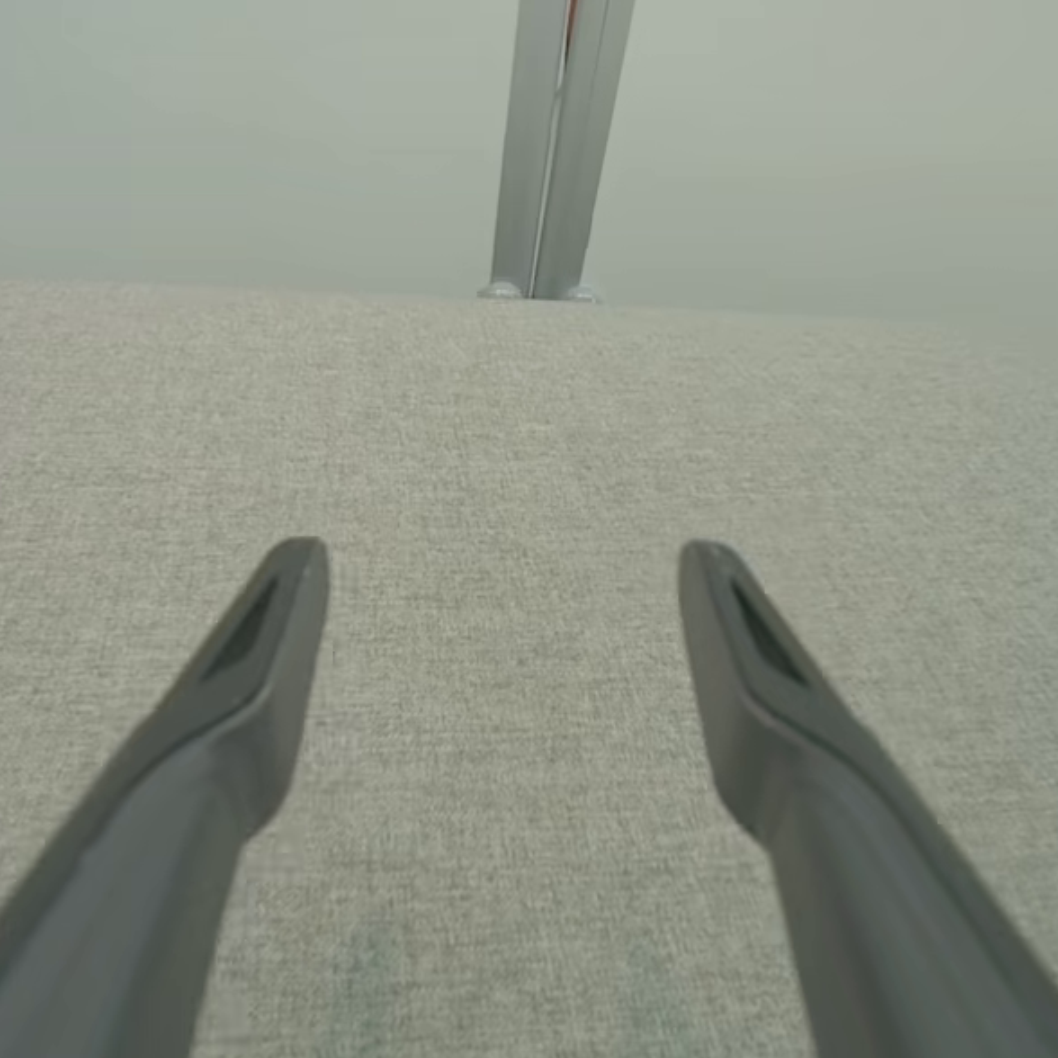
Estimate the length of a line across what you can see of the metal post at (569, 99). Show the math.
Real size: about 7.4 cm
Edges: (509, 93), (615, 105)
Size in pixels = sqrt((615 - 509)^2 + (105 - 93)^2) = 107 px
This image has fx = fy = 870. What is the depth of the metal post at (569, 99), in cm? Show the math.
Depth = focal length * real size / size in pixels = 870 * 7.4 / 107 = 60.2 cm
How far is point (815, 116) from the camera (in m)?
0.620
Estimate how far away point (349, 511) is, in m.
0.238
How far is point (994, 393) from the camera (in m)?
0.335
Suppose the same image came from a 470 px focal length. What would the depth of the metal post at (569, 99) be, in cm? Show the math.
Depth = focal length * real size / size in pixels = 470 * 7.4 / 107 = 32.5 cm
